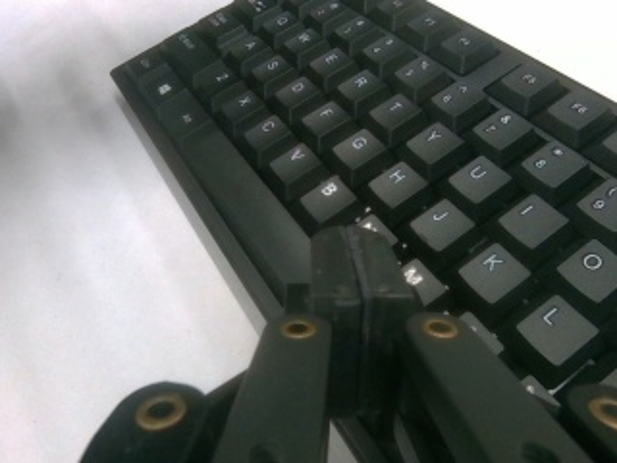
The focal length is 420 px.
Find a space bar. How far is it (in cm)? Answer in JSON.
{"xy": [272, 238], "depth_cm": 12.7}
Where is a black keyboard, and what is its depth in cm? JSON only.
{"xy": [334, 112], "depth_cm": 14.7}
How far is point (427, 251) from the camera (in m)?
0.115
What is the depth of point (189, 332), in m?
0.134
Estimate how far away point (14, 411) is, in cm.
12.9
